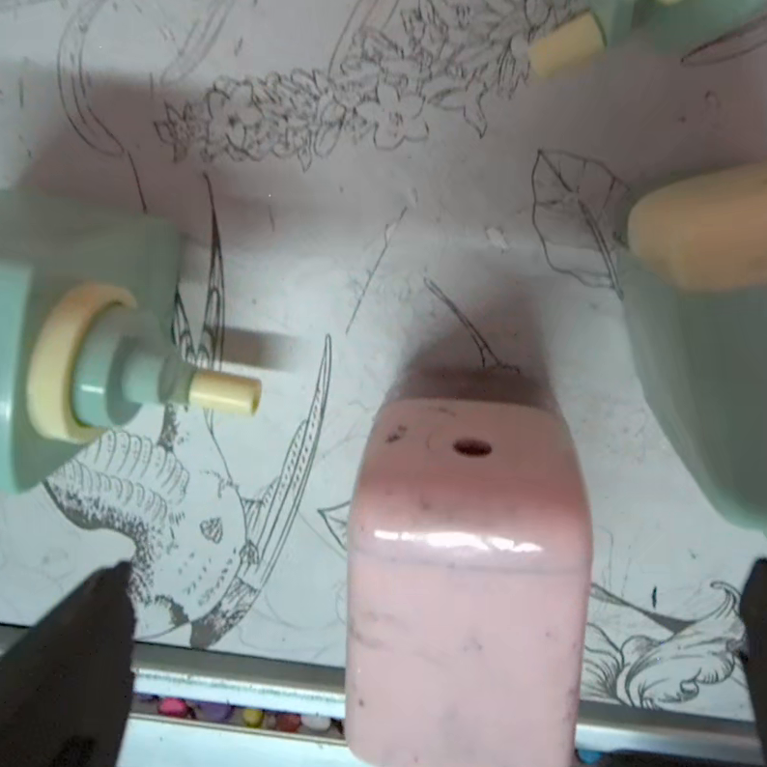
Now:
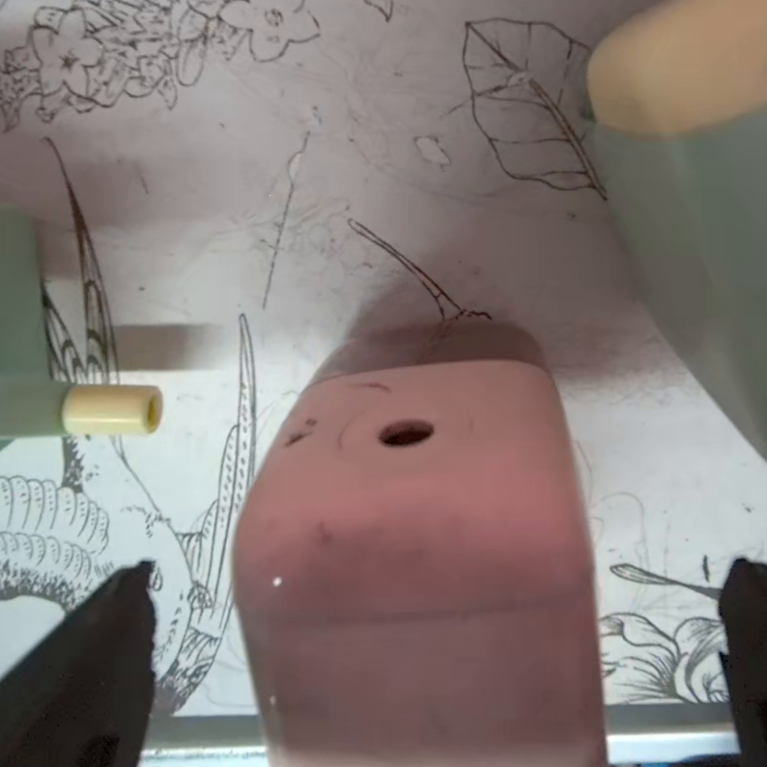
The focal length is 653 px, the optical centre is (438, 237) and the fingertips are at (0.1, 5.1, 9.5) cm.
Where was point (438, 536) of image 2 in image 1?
[500, 517]
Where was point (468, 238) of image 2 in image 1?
[512, 308]
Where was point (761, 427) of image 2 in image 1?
[714, 480]
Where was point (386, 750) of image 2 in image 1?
[439, 658]
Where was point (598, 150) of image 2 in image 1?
[622, 265]
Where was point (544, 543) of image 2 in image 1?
[567, 534]
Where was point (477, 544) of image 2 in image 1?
[525, 526]
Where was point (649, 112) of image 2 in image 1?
[672, 269]
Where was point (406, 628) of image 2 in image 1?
[468, 575]
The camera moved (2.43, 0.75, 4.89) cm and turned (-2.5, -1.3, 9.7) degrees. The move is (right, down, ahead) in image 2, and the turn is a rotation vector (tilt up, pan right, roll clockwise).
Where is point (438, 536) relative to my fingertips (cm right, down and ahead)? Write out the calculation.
Same point in image 1: (500, 517)
Lens distortion: small
With the camera's turn undone = (500, 517) rotated by (2.5, 1.3, -9.7) degrees = (557, 469)
Disparity in x = 557 − 438 = 119 px
Pixels from centre = 557 − 438 = 119 px
Depth = (focal length × move right − pixels from centre × move ahead) / disparity = (653 × 2.43 − 119 × 4.89) / 119 = (1586.79 − 581.91) / 119 = 1004.88 / 119 = 8.4 cm
Right of the camera ≈ 0.0 cm
Down from the camera ≈ 3.6 cm
From the fingertips = (right, down, depth) − fingertips = (0.0, 3.6, 8.4) − (0.1, 5.1, 9.5) = (-0.1, -1.5, -1.1) cm
Between the fingers? maybe
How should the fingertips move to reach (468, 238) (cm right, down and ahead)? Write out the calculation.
Same point in image 1: (512, 308)
Lens distortion: small
With the camera's turn undone = (512, 308) rotated by (2.5, 1.3, -9.7) degrees = (535, 265)
Disparity in x = 535 − 468 = 67 px
Pixels from centre = 535 − 438 = 97 px
Depth = (focal length × move right − pixels from centre × move ahead) / disparity = (653 × 2.43 − 97 × 4.89) / 67 = (1586.79 − 474.33) / 67 = 1112.46 / 67 = 16.6 cm
Right of the camera = (x − centre x) × depth / focal length = (468 − 438) × 16.6 / 653 = 0.8 cm
Down from the camera = (y − centre y) × depth / focal length = (238 − 237) × 16.6 / 653 = 0.0 cm
From the fingertips = (right, down, depth) − fingertips = (0.8, 0.0, 16.6) − (0.1, 5.1, 9.5) = (0.7, -5.1, 7.1) cm
Between the fingers? no
